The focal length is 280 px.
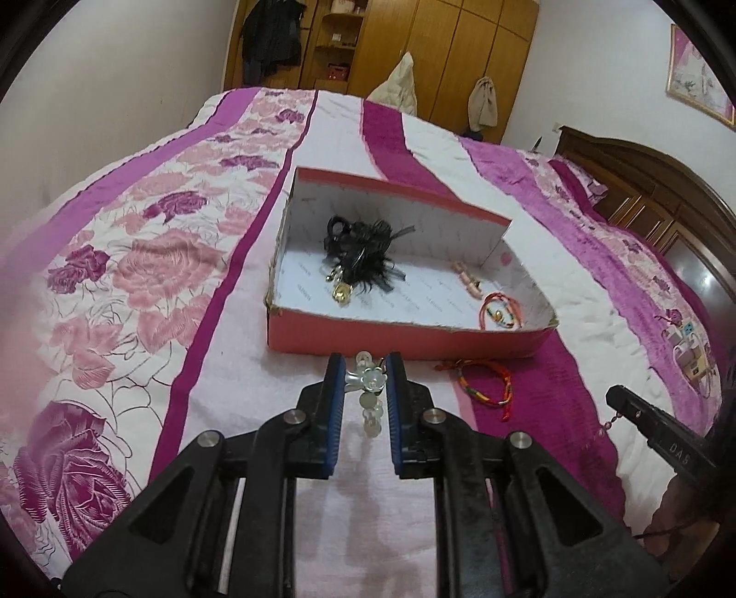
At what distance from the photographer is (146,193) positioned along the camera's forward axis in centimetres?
32.0

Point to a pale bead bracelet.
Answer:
(370,405)

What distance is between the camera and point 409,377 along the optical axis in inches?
8.23

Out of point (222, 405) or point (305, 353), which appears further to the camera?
point (305, 353)

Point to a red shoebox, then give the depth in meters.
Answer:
(405,338), 0.197 meters

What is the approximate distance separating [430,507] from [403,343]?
11.8 centimetres

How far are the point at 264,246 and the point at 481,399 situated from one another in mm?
254

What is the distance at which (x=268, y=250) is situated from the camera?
0.920ft

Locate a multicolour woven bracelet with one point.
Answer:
(488, 384)

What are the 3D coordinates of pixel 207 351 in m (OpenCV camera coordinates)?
(-0.114, 0.043, 0.182)

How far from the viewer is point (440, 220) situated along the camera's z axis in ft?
1.047

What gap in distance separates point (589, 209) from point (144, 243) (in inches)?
66.65

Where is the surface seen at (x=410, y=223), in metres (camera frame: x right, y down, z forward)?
(0.055, -0.080, 0.319)

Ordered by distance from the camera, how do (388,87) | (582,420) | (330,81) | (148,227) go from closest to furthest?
(582,420)
(148,227)
(388,87)
(330,81)

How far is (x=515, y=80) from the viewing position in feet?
6.144

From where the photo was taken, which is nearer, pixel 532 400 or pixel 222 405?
pixel 222 405

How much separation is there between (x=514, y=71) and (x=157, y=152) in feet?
9.812

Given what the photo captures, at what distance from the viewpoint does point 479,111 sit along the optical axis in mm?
2072

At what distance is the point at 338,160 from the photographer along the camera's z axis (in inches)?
23.69

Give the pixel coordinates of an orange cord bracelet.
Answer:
(502, 311)

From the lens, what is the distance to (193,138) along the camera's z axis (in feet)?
1.952

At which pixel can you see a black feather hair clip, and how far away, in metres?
(361, 253), 0.273 metres
